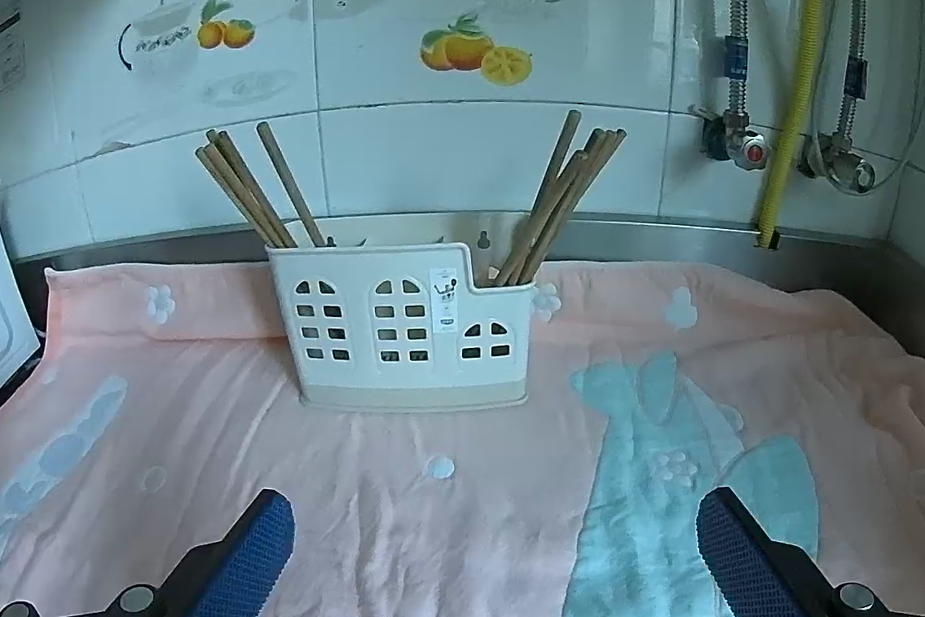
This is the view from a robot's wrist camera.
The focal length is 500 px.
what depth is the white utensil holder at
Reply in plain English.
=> Approximately 36.2 cm.
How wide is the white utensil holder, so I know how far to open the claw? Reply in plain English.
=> Maybe 18.7 cm.
